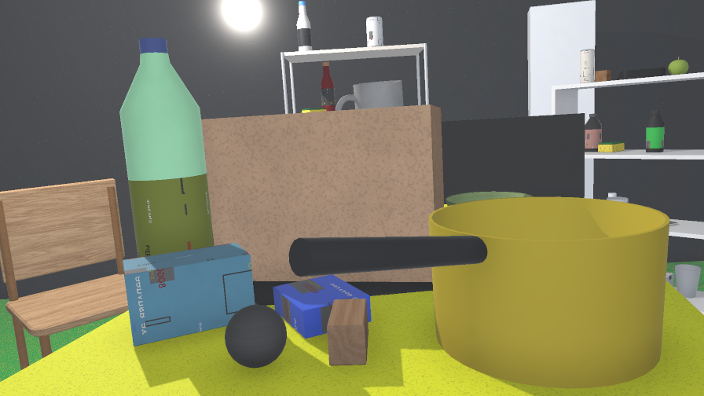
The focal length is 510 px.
(1) Looking at this photo, what's the depth of the box at x=313, y=302?
Solution: ~51.3 cm
(2) I wonder if the pot at x=529, y=285 is further away from the camera than the block at x=348, y=332. True or false?
Solution: False
(3) Depth to the surface at x=383, y=103, please.
Solution: ~83.3 cm
